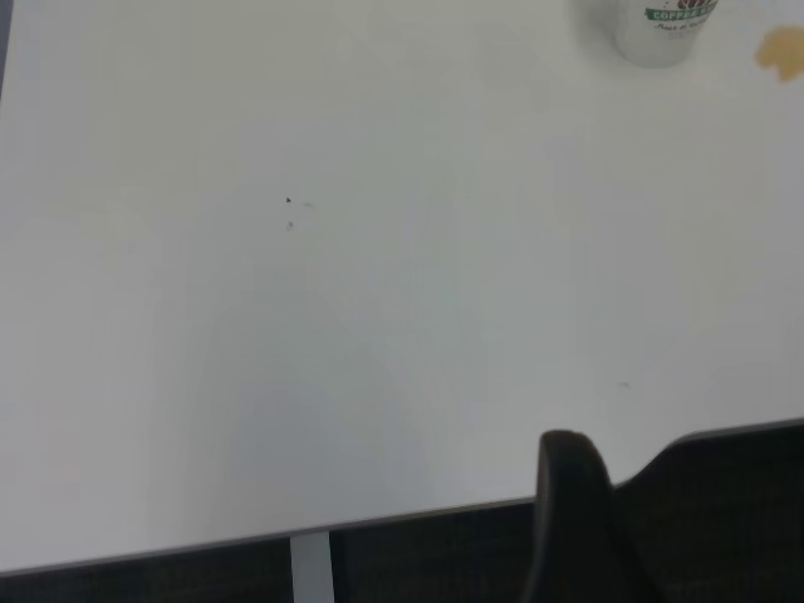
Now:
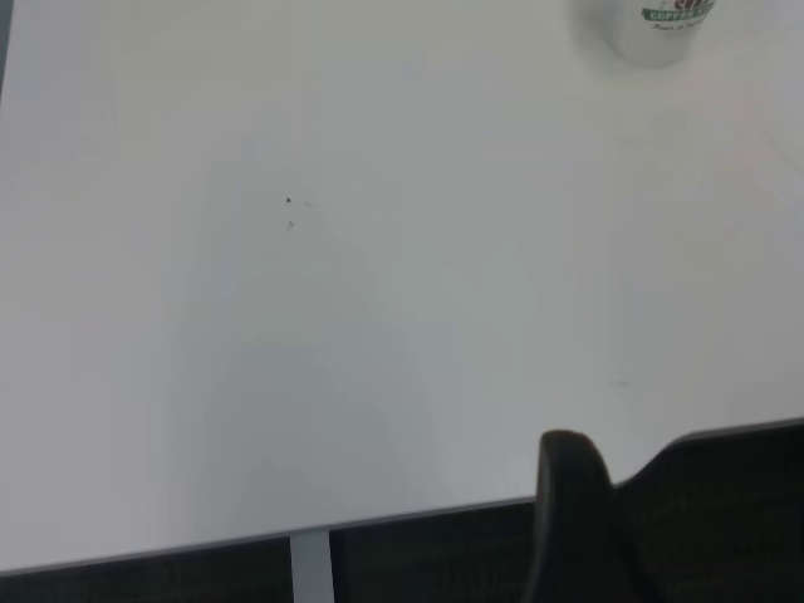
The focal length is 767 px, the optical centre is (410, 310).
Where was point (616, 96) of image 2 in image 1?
[618, 96]
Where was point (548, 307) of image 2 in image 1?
[549, 307]
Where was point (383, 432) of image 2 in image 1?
[384, 432]
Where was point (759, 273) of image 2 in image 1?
[761, 274]
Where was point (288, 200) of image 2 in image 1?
[288, 200]
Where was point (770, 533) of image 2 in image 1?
[770, 534]
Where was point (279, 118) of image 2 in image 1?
[280, 118]
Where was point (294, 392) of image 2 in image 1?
[295, 392]
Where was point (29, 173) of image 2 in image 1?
[30, 172]
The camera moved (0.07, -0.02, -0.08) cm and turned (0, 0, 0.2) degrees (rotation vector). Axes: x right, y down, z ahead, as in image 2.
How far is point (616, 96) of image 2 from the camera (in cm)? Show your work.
Match in image 1: (618, 96)
Lens distortion: small
Corrected for the turn = (618, 96) rotated by (0, 0, -0.2) degrees = (617, 95)
Disparity in x = 617 - 616 = 1 px, too small to triangulate
Estimated depth ≈ 58.9 cm
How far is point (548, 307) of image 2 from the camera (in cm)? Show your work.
Match in image 1: (549, 307)
Lens distortion: small
Corrected for the turn = (549, 307) rotated by (0, 0, -0.2) degrees = (549, 307)
Disparity in x = 549 - 548 = 1 px, too small to triangulate
Estimated depth ≈ 51.1 cm
